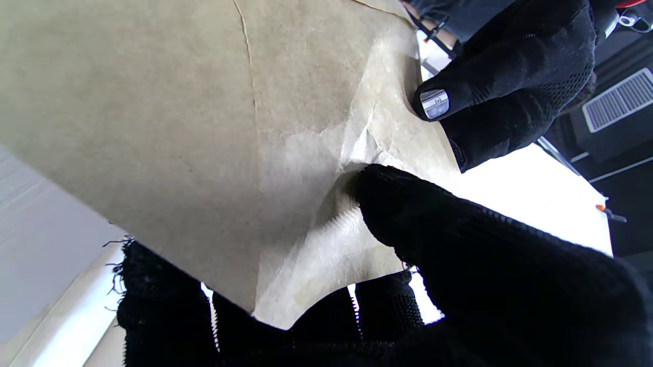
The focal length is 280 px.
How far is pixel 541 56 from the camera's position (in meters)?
0.139

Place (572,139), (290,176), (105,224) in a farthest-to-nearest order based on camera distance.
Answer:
(572,139), (105,224), (290,176)

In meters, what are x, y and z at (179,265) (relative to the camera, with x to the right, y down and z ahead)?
(-0.035, 0.020, 0.069)

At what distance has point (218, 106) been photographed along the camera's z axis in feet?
0.244

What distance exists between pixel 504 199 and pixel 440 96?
2.753 feet

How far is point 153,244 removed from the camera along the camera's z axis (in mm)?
65

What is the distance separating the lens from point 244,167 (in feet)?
0.258

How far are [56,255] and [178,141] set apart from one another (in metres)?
0.359

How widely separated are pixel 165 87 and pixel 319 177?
51 millimetres

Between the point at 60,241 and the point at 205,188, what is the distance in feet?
1.106

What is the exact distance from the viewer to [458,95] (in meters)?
0.140

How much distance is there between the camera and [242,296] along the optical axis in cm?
7.9

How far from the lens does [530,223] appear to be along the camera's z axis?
807mm

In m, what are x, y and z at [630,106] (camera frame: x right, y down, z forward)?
(2.677, -0.665, 2.360)

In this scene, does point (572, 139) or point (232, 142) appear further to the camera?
point (572, 139)

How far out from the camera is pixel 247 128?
79 millimetres

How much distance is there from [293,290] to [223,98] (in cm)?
6.3

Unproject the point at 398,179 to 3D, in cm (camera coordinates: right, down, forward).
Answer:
(2.3, -0.1, 8.4)

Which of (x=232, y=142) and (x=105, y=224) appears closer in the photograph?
(x=232, y=142)

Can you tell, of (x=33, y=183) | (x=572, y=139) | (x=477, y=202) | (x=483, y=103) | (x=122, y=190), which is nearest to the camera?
(x=122, y=190)

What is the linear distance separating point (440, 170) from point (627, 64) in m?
3.657

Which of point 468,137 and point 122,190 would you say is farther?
point 468,137

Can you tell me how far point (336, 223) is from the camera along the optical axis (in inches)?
4.07
